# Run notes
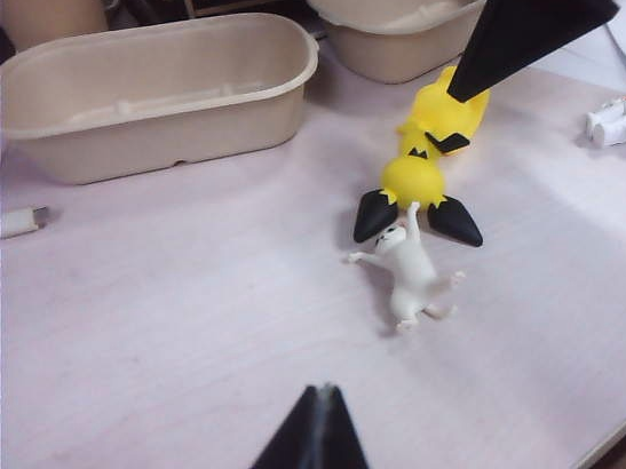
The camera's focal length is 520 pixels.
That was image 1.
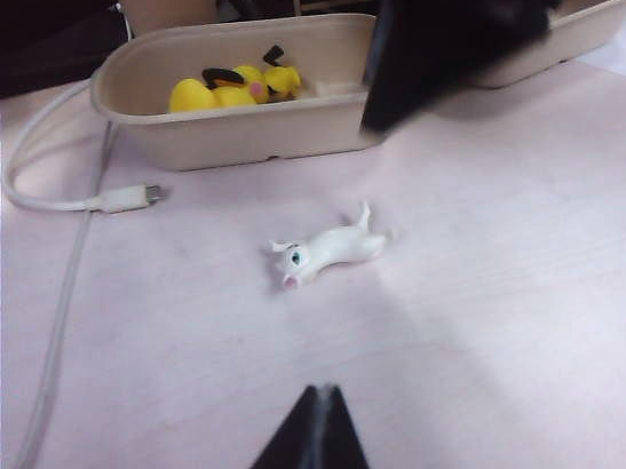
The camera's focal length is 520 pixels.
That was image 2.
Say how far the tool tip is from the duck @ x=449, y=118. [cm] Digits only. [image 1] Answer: 20.9
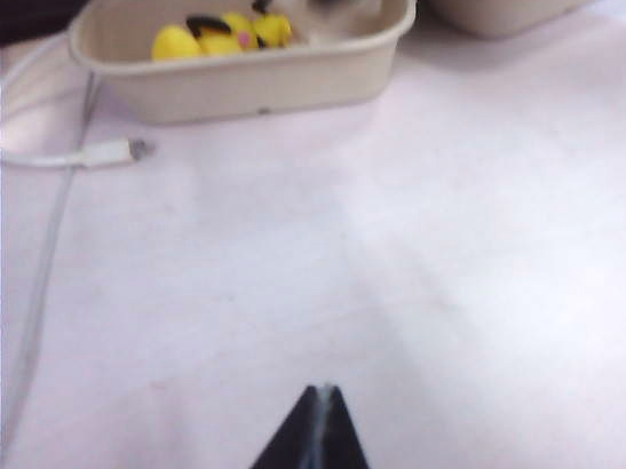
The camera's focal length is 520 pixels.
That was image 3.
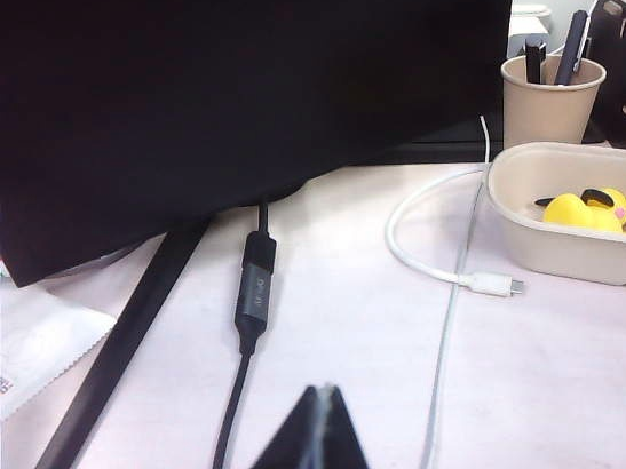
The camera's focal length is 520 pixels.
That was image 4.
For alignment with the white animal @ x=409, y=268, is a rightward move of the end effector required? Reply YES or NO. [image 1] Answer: YES
